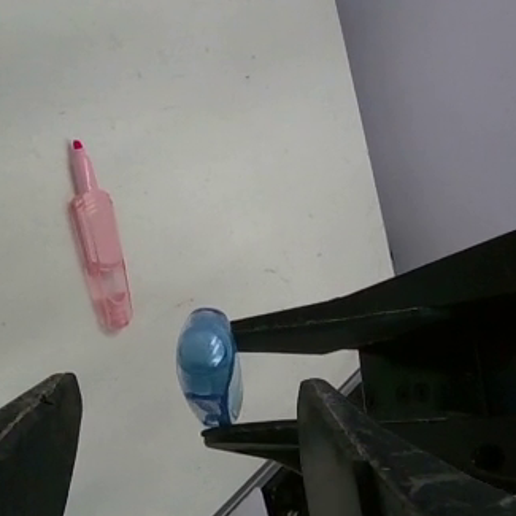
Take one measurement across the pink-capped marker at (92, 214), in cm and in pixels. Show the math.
True size: about 11.8 cm
Opposite edges: (74, 140), (120, 328)
Size in the image = sqrt((120 - 74)^2 + (328 - 140)^2) = 194 px
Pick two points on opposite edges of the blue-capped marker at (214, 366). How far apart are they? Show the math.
True size: about 1.6 cm
Opposite edges: (179, 371), (238, 363)
Size in the image = sqrt((238 - 179)^2 + (371 - 363)^2) = 60 px
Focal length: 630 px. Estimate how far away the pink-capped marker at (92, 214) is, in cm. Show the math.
Depth = focal length * true size / size in the image = 630 * 11.8 / 194 = 38.3 cm
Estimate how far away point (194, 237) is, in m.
0.46
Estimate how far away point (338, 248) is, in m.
0.62
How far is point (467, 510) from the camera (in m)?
0.07
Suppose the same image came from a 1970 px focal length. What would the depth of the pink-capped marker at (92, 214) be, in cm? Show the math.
Depth = focal length * true size / size in the image = 1970 * 11.8 / 194 = 119.8 cm
